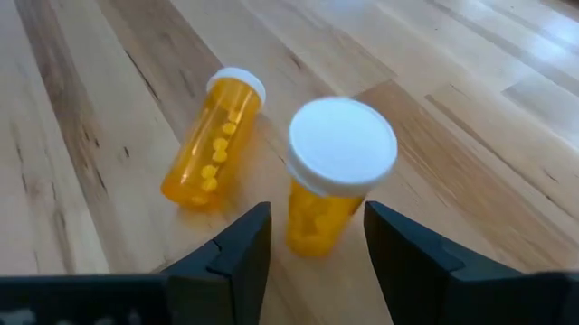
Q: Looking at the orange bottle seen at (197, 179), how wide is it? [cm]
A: About 2.4 centimeters, judging by the image.
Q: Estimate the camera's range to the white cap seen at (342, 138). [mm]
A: Its depth is about 68 millimeters.
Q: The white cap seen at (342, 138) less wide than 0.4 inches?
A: no
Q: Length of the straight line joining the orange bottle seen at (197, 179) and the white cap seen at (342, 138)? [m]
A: ~0.072 meters
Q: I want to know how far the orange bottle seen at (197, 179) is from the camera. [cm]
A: It's about 11.9 centimeters away.
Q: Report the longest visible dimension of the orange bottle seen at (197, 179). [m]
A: I'd put the orange bottle seen at (197, 179) at 0.066 meters.
